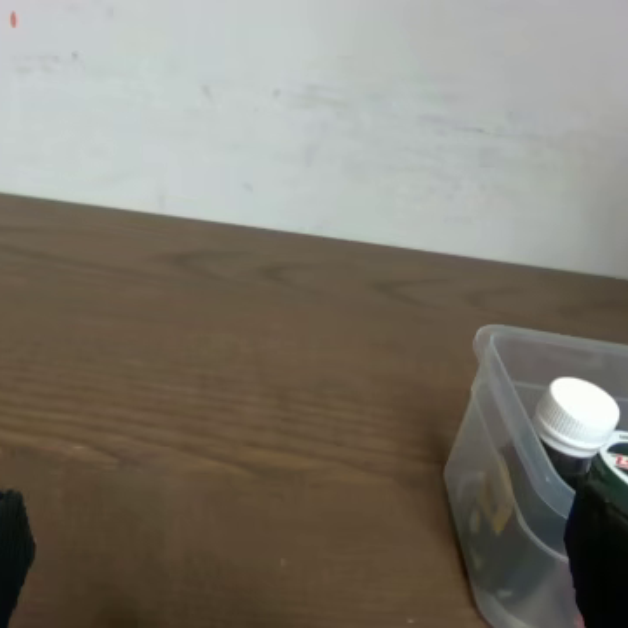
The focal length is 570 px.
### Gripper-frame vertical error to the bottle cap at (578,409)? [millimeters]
down 64 mm

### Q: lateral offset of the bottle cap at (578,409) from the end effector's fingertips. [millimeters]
right 121 mm

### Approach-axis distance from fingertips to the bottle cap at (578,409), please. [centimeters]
12.1 cm

